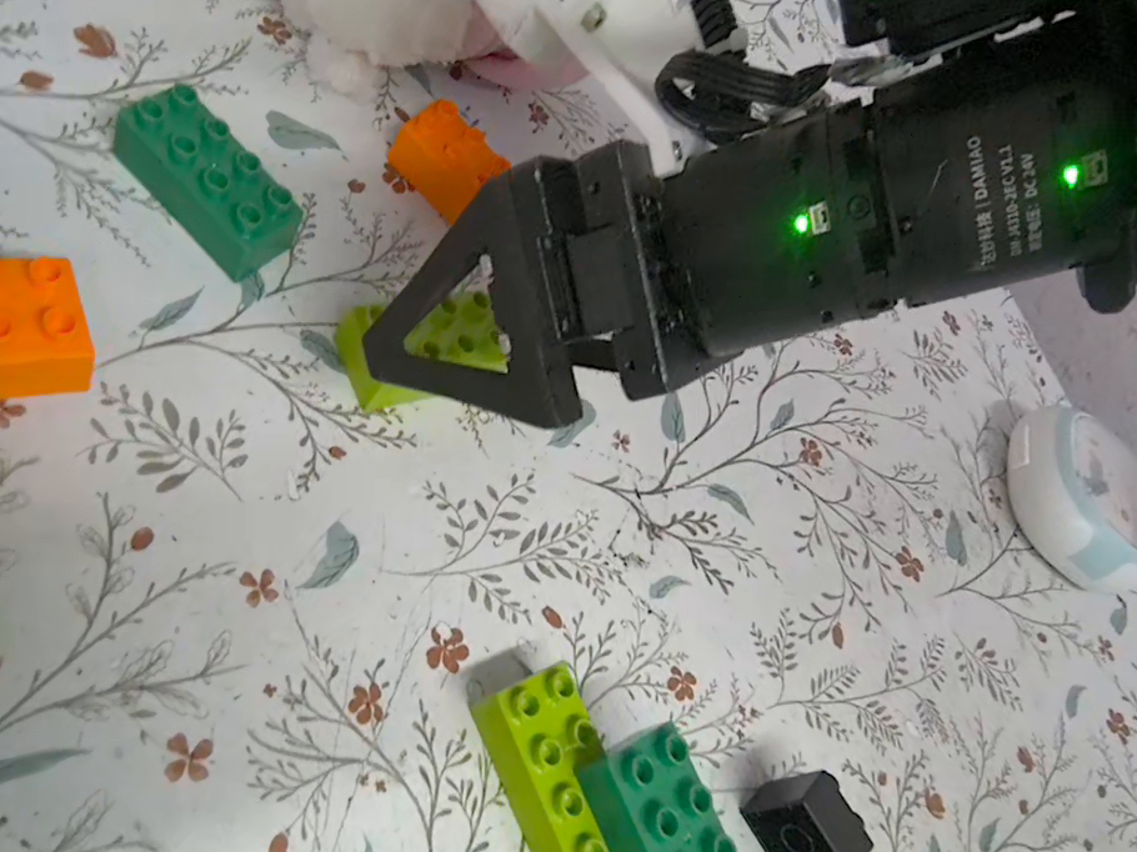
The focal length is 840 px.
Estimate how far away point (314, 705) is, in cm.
26.7
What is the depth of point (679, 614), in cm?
35.1
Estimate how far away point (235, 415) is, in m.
0.292
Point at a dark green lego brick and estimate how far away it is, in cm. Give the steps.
Location: (239, 213)
Endpoints: (170, 213), (241, 145)
Apparent size = sqrt((241 - 170)^2 + (213 - 145)^2) = 98 px
Physical size: about 3.6 cm
Depth = focal length * physical size / apparent size = 840 * 3.6 / 98 = 30.9 cm
